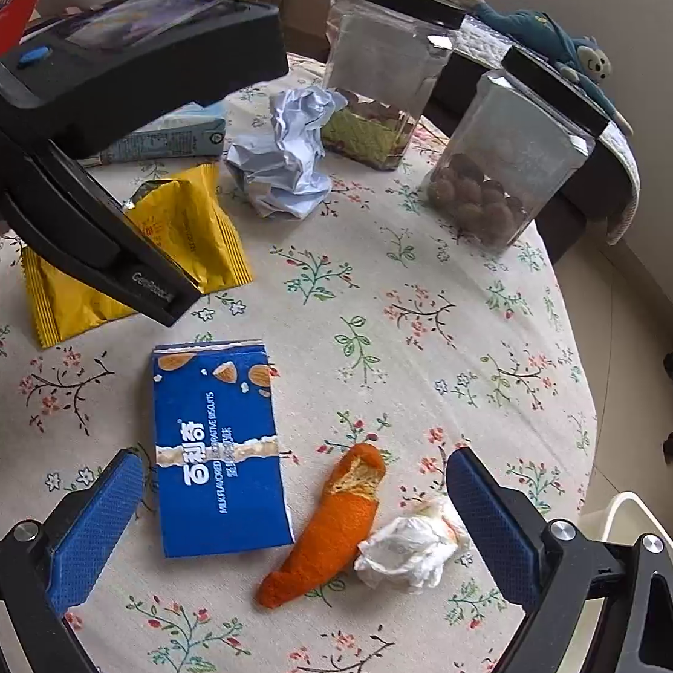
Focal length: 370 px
Query: How much is the width of the blue biscuit box at (217,461)?
Result: About 5.2 cm.
Query: How far back from the lens is the blue biscuit box at (217,461)?
Result: About 15.0 cm.
